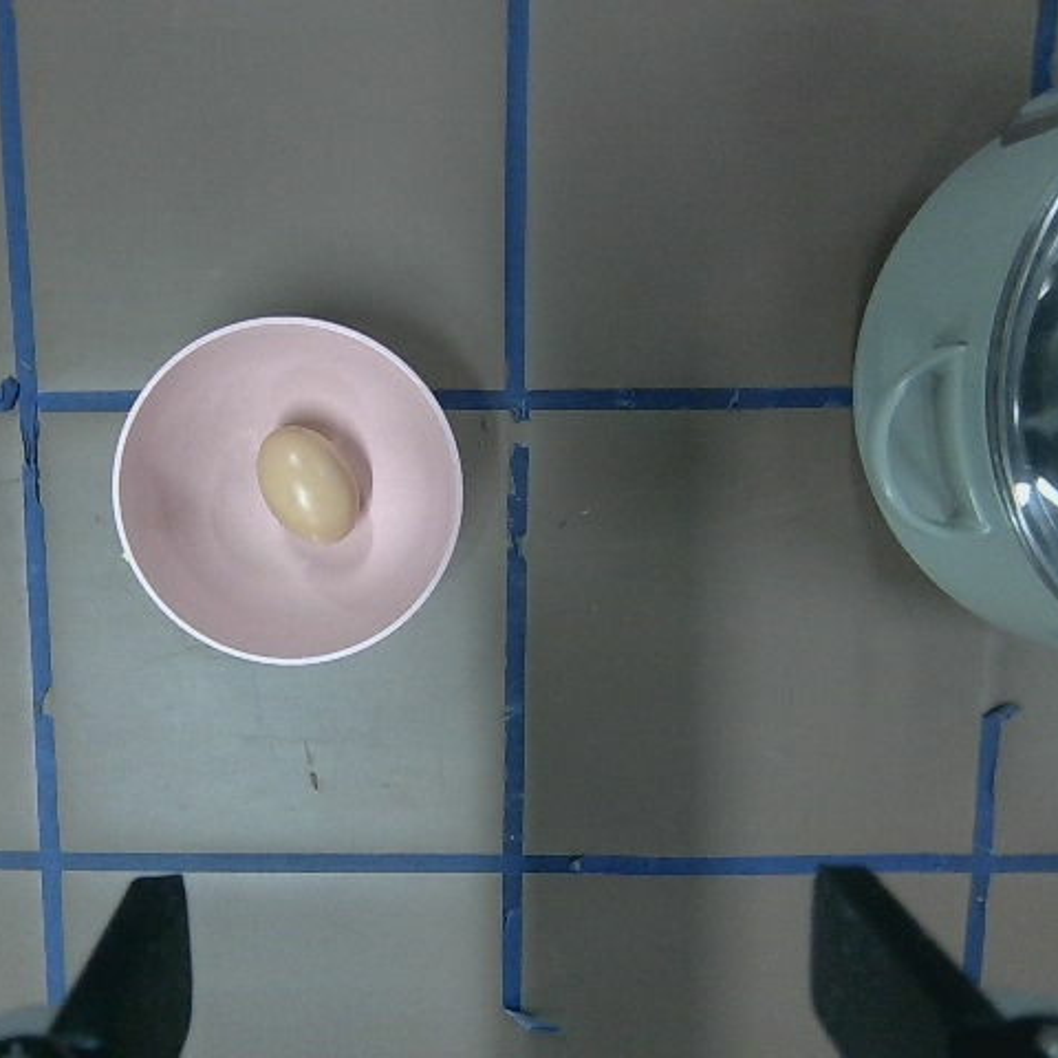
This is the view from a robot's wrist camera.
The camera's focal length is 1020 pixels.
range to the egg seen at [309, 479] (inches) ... 18.1
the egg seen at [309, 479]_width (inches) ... 2.2
